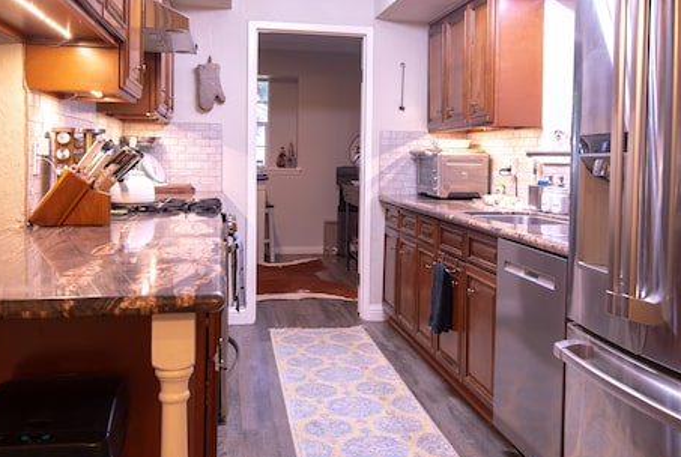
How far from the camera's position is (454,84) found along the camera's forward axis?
4504 mm

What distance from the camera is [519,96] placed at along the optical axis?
391cm

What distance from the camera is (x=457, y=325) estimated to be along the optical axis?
3.42 m

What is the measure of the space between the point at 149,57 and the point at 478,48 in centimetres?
193

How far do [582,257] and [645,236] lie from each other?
42cm

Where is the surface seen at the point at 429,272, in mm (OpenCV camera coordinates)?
(507, 252, 3941)

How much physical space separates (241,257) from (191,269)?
291 centimetres

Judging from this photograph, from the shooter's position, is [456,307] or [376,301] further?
[376,301]

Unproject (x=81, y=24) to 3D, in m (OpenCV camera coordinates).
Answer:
(-0.81, -0.64, 2.18)

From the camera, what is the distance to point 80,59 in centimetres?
249

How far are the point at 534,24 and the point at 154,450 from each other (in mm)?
3207

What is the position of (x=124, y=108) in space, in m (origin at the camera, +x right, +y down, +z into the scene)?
(-1.14, -0.63, 3.67)

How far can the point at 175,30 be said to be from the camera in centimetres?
320

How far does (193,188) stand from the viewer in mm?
4507

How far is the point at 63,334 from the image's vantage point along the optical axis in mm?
1613

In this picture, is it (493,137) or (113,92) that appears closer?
(113,92)

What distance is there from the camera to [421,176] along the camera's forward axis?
493 cm

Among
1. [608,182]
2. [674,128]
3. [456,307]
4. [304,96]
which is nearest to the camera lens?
[674,128]

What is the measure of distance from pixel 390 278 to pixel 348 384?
1.36 m

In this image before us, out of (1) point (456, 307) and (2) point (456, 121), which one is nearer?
(1) point (456, 307)

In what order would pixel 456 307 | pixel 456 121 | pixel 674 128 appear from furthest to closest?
pixel 456 121 > pixel 456 307 > pixel 674 128

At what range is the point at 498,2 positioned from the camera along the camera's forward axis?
3.87 metres

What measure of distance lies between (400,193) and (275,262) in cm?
312
